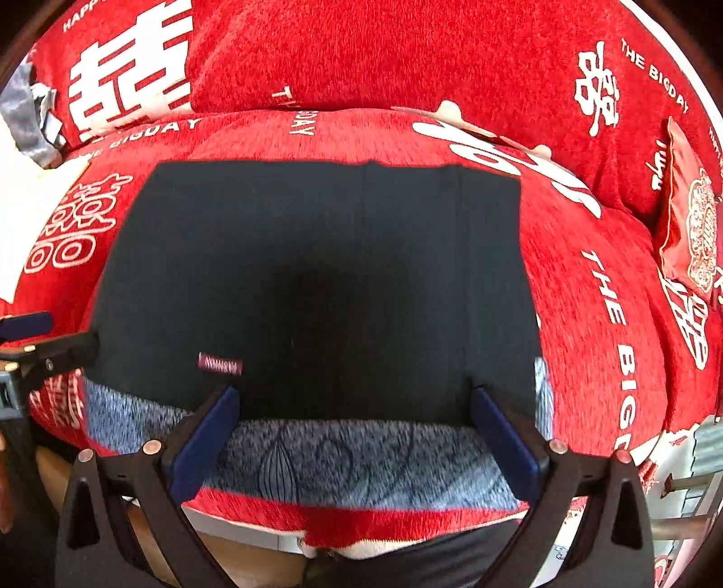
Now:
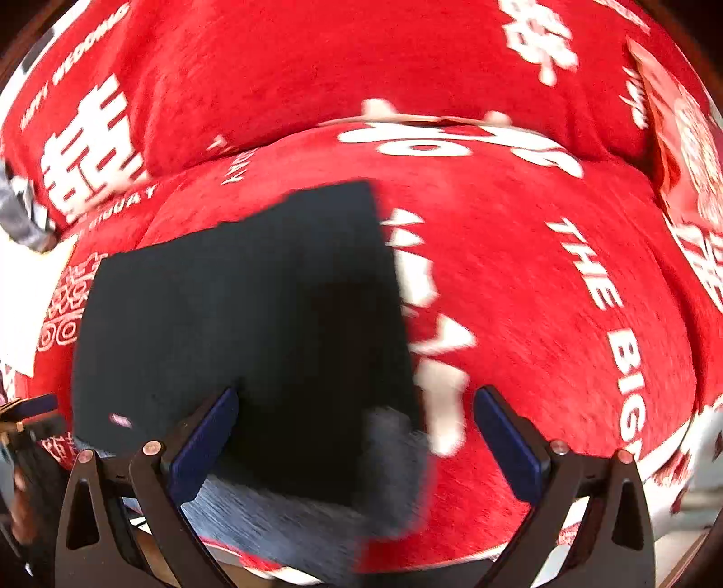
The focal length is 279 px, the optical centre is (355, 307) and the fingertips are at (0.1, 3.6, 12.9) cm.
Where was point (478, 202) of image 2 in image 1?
[533, 218]
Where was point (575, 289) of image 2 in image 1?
[599, 304]
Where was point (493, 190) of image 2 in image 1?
[542, 211]
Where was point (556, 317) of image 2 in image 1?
[587, 320]
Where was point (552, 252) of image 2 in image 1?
[584, 272]
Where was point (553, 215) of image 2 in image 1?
[584, 244]
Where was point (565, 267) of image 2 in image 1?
[593, 286]
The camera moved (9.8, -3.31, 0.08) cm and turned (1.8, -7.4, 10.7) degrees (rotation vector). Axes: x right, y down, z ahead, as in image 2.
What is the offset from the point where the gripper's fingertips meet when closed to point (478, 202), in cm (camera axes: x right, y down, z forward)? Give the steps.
Same point in image 1: (533, 218)
Lens distortion: too large to triangulate
Depth ≈ 24.0 cm
Right of the camera ≈ 12.0 cm
Down from the camera ≈ -10.3 cm
Offset = (right, down, depth) - fingertips = (12.0, -10.3, 24.0) - (0.1, 3.6, 12.9) = (11.9, -13.9, 11.1) cm
Would closing now pinch that exact spot? no
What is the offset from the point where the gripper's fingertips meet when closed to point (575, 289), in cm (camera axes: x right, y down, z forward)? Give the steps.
Same point in image 1: (599, 304)
Lens distortion: too large to triangulate
Depth ≈ 17.9 cm
Right of the camera ≈ 18.4 cm
Down from the camera ≈ -1.5 cm
Offset = (right, down, depth) - fingertips = (18.4, -1.5, 17.9) - (0.1, 3.6, 12.9) = (18.3, -5.1, 5.0) cm
Would closing now pinch that exact spot? no
